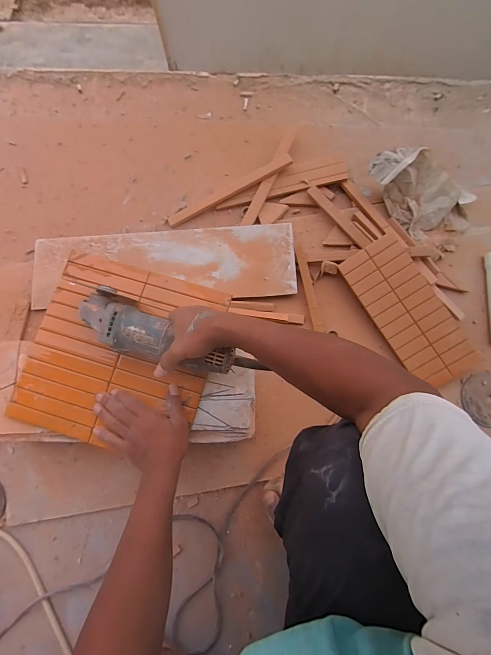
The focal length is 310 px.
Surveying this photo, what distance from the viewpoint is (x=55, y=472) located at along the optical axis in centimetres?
59.2

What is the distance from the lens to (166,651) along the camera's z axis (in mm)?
536

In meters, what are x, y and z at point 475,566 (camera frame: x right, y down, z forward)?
(0.108, 0.112, 0.148)

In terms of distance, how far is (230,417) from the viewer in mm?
511

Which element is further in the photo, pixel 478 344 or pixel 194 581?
pixel 478 344

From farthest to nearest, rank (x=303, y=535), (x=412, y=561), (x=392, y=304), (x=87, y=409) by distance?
1. (x=392, y=304)
2. (x=87, y=409)
3. (x=303, y=535)
4. (x=412, y=561)

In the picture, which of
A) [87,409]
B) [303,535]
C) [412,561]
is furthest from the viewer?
[87,409]

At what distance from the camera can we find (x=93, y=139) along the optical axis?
734 millimetres

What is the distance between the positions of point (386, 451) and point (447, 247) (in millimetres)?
596

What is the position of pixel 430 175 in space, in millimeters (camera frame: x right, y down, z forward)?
(361, -297, 613)

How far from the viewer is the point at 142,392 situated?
0.507 metres

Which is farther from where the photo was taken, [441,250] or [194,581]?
[441,250]

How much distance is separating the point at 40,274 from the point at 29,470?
0.383 meters

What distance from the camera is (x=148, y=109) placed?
0.787 m

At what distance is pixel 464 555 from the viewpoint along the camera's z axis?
0.155 m

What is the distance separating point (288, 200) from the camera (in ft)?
2.246

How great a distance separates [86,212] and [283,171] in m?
0.448

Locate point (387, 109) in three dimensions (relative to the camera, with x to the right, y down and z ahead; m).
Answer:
(0.349, -0.534, 0.771)

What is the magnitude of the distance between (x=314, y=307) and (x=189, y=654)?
25.58 inches

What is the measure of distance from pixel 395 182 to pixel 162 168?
50.9 cm

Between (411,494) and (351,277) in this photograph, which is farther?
(351,277)

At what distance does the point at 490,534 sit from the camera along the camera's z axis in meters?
0.154

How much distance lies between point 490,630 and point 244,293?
549mm
